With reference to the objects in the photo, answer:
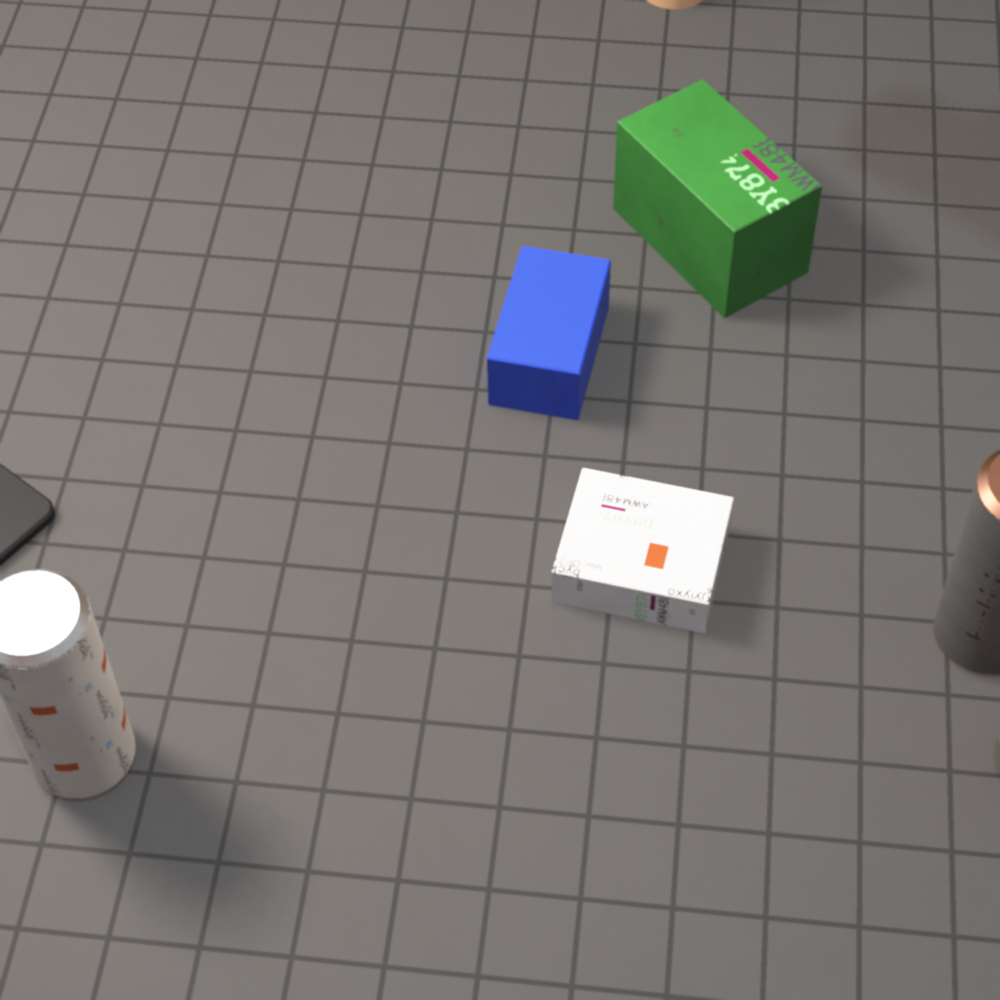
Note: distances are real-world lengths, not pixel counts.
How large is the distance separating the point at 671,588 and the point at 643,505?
55mm

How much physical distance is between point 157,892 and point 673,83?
0.641m

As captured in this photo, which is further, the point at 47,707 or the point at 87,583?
the point at 87,583

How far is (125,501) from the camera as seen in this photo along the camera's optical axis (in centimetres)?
108.2

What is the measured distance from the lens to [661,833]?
3.136 ft

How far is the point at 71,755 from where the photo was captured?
0.933 meters

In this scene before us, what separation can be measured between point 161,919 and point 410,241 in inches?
18.17

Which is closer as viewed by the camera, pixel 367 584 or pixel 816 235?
pixel 367 584

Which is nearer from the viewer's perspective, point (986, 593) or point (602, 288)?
point (986, 593)

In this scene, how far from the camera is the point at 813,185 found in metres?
1.117

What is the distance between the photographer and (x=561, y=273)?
1122 mm

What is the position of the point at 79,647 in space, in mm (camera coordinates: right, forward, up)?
(-191, 878, -67)

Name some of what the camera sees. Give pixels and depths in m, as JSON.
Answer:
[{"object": "block", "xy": [549, 333], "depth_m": 1.094}]

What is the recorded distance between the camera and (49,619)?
0.876m

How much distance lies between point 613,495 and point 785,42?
0.422m

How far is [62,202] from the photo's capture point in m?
1.223

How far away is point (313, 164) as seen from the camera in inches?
48.82

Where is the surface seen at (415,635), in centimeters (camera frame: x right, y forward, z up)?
(-4.5, 102.7, -7.2)
